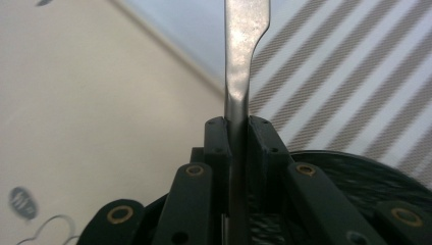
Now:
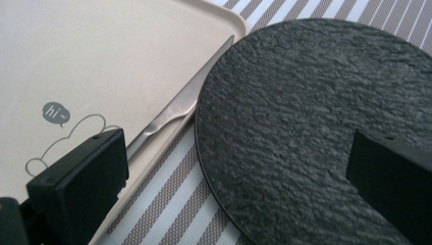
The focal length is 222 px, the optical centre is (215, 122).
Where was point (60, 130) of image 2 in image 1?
[25, 228]
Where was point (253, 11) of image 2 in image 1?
[274, 98]
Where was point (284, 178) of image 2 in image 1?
out of view
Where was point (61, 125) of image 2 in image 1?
[27, 221]
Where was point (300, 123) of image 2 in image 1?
out of view
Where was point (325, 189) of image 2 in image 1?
out of view
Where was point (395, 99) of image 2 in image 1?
out of view
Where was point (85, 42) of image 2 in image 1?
[59, 106]
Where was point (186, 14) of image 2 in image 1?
[185, 86]
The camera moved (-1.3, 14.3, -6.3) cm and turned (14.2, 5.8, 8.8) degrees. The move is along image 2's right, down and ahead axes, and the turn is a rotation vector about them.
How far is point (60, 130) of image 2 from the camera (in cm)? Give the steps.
Match in image 1: (25, 228)
Lens distortion: small
Without the rotation = (25, 228) rotated by (-14.2, -5.8, -8.8) degrees = (-35, 367)
Parallax in y = 367 - 130 = 237 px
Pixels from centre = 367 - 122 = 245 px
Depth = (focal length * move down - pixels from centre * move ahead) / parallax = (222 * 14.3 - 245 * (-6.3)) / 237 = (3174.6 - (-1543.5)) / 237 = 4718.1 / 237 = 19.9 cm
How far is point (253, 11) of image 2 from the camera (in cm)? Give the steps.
Match in image 1: (274, 98)
Lens distortion: small
Without the rotation = (274, 98) rotated by (-14.2, -5.8, -8.8) degrees = (250, 146)
Parallax in y = 146 - 11 = 135 px
Pixels from centre = 146 - 122 = 24 px
Depth = (focal length * move down - pixels from centre * move ahead) / parallax = (222 * 14.3 - 24 * (-6.3)) / 135 = (3174.6 - (-151.2)) / 135 = 3325.8 / 135 = 24.6 cm
